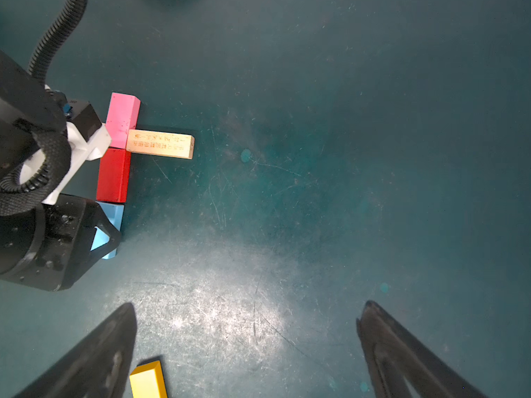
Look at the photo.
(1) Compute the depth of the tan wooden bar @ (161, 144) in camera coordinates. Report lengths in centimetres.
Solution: 27.8 centimetres
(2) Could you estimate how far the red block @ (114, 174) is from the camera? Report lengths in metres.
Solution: 0.281 metres
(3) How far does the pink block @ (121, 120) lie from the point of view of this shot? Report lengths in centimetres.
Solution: 28.2 centimetres
